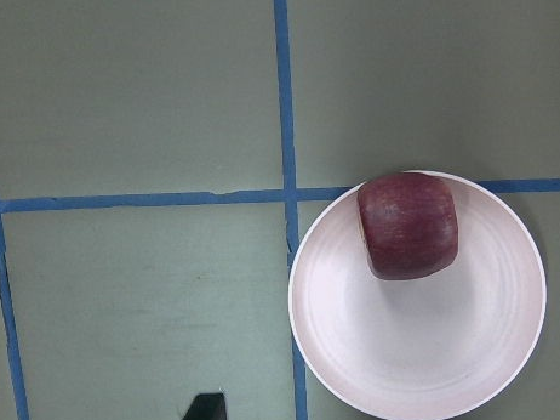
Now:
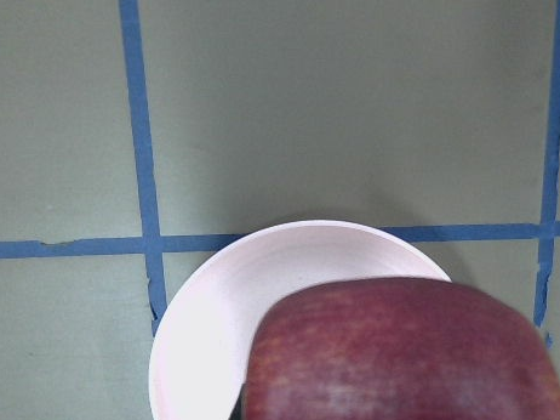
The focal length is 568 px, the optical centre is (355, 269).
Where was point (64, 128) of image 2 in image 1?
[232, 108]
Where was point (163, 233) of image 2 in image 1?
[298, 186]
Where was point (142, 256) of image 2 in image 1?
[282, 204]
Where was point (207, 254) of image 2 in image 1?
[329, 201]
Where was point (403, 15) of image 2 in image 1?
[479, 19]
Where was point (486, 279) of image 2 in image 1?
[546, 223]
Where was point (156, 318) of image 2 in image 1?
[291, 251]
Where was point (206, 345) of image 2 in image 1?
[328, 271]
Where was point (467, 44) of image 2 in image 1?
[529, 39]
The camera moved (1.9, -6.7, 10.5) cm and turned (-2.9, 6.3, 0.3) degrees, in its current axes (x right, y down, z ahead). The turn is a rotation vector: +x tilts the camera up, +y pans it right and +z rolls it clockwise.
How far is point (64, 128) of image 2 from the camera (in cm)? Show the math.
Same point in image 1: (232, 108)
Lens distortion: small
Corrected for the turn = (232, 108) rotated by (2.9, -6.3, -0.3) degrees = (161, 72)
Shift in x = 161 - 64 = 97 px
Pixels from centre = 161 - 355 = -194 px
Depth = (focal length * move right - pixels from centre * move ahead) / shift = (568 * 1.9 - (-194) * 10.5) / 97 = (1079.2 - (-2037)) / 97 = 3116.2 / 97 = 32.1 cm
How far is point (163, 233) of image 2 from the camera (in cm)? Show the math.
Same point in image 1: (298, 186)
Lens distortion: small
Corrected for the turn = (298, 186) rotated by (2.9, -6.3, -0.3) degrees = (233, 155)
Shift in y = 155 - 233 = -78 px
Pixels from centre = 155 - 269 = -114 px
Depth = (focal length * move down - pixels from centre * move ahead) / shift = (568 * (-6.7) - (-114) * 10.5) / (-78) = (-3805.6 - (-1197)) / (-78) = -2608.6 / (-78) = 33.4 cm
